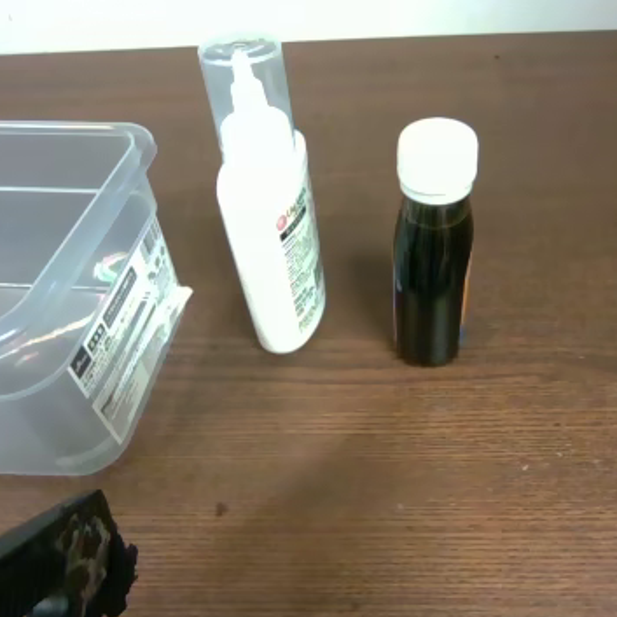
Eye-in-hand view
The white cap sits 0.209 m from the camera.
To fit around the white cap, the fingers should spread 0.029 m.
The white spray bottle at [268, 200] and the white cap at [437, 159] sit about 0.067 m from each other.
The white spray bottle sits 0.221 m from the camera.
